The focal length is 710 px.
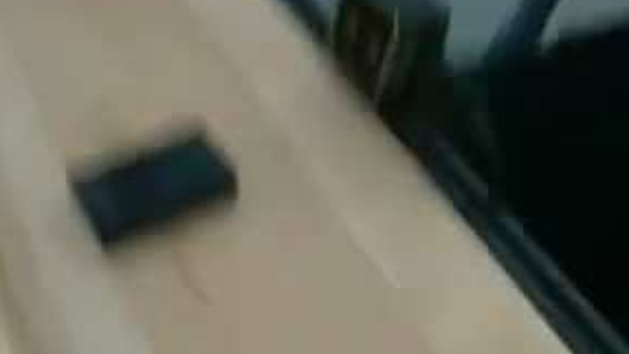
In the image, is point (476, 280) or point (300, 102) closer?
point (476, 280)

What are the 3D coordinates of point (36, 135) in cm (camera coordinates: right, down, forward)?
(-12.4, -1.9, 30.9)

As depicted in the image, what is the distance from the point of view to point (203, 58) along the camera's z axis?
0.352 meters

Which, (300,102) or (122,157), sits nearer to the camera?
(122,157)

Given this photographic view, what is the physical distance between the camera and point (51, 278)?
0.261m

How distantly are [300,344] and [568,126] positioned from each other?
17.1 cm

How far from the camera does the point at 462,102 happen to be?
34.8 centimetres

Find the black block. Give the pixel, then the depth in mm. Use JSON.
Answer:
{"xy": [152, 185], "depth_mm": 279}

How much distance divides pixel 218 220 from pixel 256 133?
0.172 ft

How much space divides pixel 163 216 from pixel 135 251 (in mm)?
18

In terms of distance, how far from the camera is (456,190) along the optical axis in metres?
0.313

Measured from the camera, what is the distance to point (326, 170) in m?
0.311

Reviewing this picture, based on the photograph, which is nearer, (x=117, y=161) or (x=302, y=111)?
(x=117, y=161)

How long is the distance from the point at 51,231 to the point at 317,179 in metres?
0.113

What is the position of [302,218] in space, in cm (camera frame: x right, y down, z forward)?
(-0.6, 1.7, 29.2)

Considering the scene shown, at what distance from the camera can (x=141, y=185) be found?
0.279m

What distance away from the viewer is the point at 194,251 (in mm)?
276

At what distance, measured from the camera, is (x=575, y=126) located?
346mm
